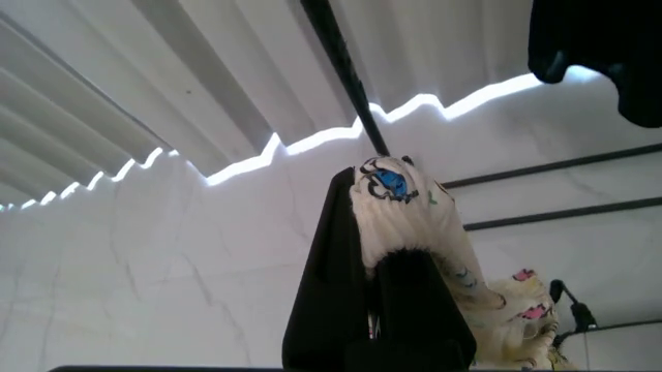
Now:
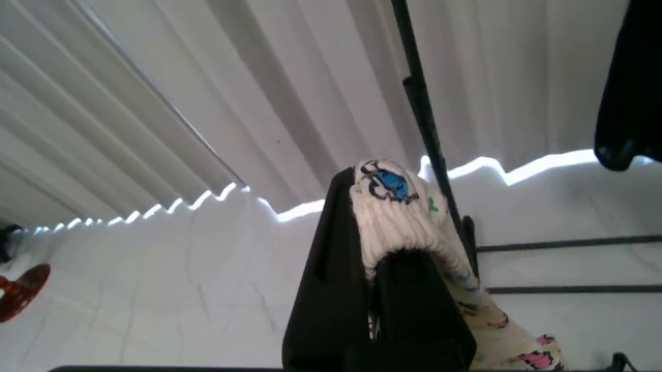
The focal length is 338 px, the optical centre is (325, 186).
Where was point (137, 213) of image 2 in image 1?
[52, 193]
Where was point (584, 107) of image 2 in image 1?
[521, 27]
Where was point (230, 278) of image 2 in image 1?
[160, 251]
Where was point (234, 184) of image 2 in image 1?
[160, 149]
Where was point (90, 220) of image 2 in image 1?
[2, 206]
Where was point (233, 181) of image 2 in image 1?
[159, 146]
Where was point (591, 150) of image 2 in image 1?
[528, 74]
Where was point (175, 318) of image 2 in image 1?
[102, 302]
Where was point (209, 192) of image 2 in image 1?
[133, 161]
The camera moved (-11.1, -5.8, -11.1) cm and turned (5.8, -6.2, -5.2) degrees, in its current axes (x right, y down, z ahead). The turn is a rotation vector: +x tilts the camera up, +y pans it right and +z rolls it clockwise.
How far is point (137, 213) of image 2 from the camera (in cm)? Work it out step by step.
In image 1: (52, 193)
Lens distortion: small
Without the rotation = (52, 193) rotated by (-5.8, 6.2, 5.2) degrees = (106, 204)
Parallax in x = 106 - 137 = -31 px
Pixels from centre = 106 - 325 = -219 px
Depth = (focal length × move right - pixels from centre × move ahead) / parallax = (338 × (-11.1) - (-219) × (-11.1)) / (-31) = (-3751.8 - 2430.9) / (-31) = -6182.7 / (-31) = 199.4 cm
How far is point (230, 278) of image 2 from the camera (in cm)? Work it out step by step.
In image 1: (160, 251)
Lens distortion: small
Without the rotation = (160, 251) rotated by (-5.8, 6.2, 5.2) degrees = (194, 270)
Parallax in x = 194 - 230 = -36 px
Pixels from centre = 194 - 325 = -131 px
Depth = (focal length × move right - pixels from centre × move ahead) / parallax = (338 × (-11.1) - (-131) × (-11.1)) / (-36) = (-3751.8 - 1454.1) / (-36) = -5205.9 / (-36) = 144.6 cm
